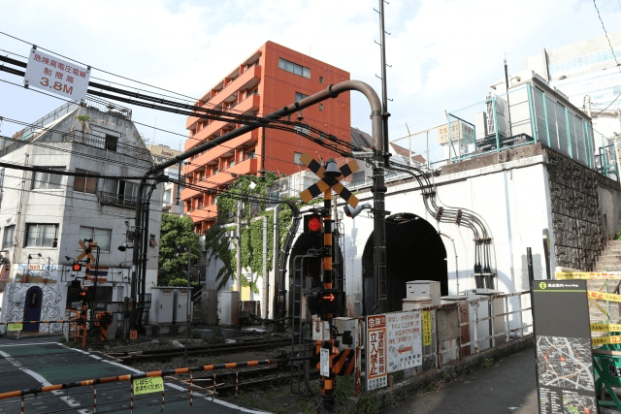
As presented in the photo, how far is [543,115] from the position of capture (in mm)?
17641

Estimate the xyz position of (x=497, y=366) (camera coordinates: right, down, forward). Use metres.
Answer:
(4.88, 4.16, 11.15)

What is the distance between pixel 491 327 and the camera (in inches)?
498

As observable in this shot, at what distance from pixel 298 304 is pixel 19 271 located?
55.6 feet

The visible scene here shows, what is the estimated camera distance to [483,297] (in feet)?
40.4

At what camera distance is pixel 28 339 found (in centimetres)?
2100

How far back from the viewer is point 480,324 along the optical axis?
12.3m

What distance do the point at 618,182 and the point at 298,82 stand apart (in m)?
31.4

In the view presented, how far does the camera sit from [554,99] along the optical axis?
1881cm

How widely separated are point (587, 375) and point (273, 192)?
27.3m

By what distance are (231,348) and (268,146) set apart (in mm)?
27485

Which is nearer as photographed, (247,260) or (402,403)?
(402,403)

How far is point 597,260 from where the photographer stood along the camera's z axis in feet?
59.3

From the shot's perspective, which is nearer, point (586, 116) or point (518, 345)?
point (518, 345)

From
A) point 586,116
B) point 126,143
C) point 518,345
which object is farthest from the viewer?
point 126,143

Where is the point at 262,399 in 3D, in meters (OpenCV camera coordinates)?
(-1.03, 4.15, 9.17)

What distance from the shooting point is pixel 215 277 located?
34.8 meters

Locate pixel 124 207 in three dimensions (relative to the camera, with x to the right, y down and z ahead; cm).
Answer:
(-1320, 7, 3033)

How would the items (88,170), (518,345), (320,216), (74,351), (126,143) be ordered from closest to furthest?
(320,216)
(518,345)
(74,351)
(88,170)
(126,143)

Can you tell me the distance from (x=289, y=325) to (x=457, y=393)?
1675 cm

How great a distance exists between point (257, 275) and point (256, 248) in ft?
6.26

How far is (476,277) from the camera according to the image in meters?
17.0

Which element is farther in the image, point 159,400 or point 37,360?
point 37,360
